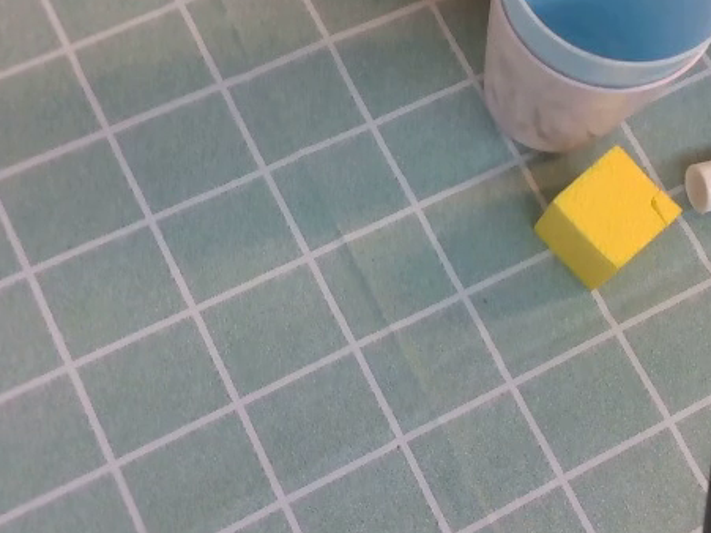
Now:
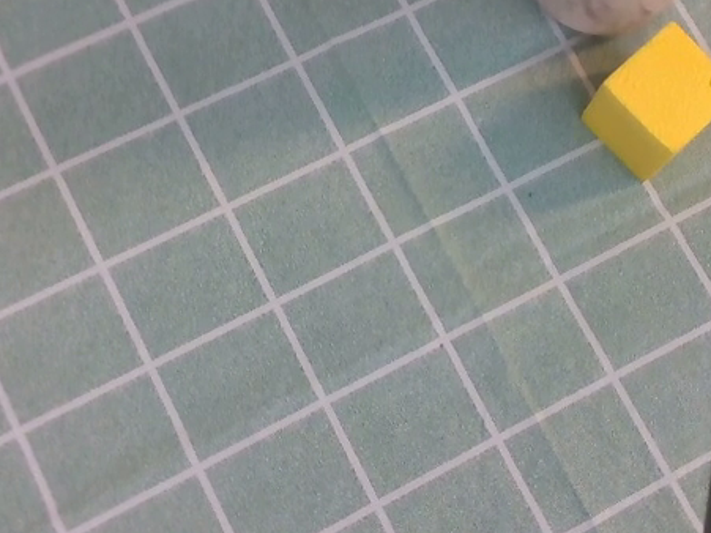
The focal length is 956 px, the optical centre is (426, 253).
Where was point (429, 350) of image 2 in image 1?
[386, 451]
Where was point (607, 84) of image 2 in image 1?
[557, 202]
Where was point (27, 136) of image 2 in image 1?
[3, 239]
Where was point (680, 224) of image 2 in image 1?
[626, 332]
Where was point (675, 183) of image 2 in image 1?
[621, 292]
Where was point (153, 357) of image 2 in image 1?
[117, 456]
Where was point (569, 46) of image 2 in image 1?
[523, 161]
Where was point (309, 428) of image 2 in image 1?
[268, 528]
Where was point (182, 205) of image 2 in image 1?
[150, 307]
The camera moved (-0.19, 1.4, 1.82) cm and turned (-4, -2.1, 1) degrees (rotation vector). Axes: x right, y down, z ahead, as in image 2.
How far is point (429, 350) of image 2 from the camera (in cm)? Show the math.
In image 1: (386, 451)
Lens distortion: small
Without the rotation = (386, 451) rotated by (4, 2.1, -1) degrees = (424, 382)
Shift in y = 382 - 350 = 32 px
Pixels from centre = 382 - 253 = 129 px
Depth = (focal length * move down - pixels from centre * move ahead) / shift = (956 * 1.4 - 129 * 1.82) / 32 = (1338.4 - 234.78) / 32 = 1103.62 / 32 = 34.5 cm
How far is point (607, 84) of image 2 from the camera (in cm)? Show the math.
In image 1: (557, 202)
Lens distortion: small
Without the rotation = (557, 202) rotated by (4, 2.1, -1) degrees = (592, 132)
Shift in y = 132 - 84 = 48 px
Pixels from centre = 132 - 253 = -121 px
Depth = (focal length * move down - pixels from centre * move ahead) / shift = (956 * 1.4 - (-121) * 1.82) / 48 = (1338.4 - (-220.22)) / 48 = 1558.62 / 48 = 32.5 cm
